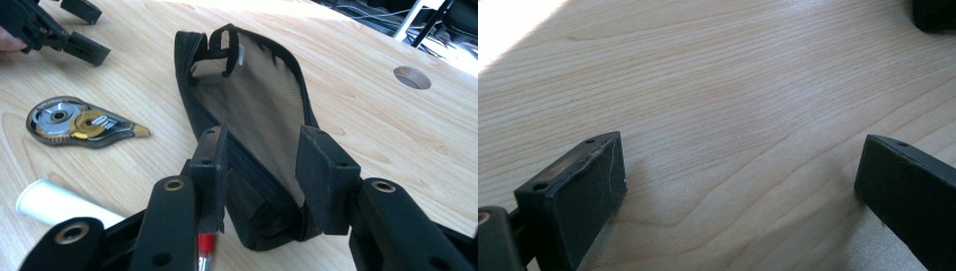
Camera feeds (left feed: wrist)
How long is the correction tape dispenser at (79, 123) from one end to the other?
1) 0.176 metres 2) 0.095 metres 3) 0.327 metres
2
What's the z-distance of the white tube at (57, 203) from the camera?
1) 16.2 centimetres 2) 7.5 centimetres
1
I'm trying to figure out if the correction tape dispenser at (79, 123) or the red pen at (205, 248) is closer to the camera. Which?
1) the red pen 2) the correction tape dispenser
1
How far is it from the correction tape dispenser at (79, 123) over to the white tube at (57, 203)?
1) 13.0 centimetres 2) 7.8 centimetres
2
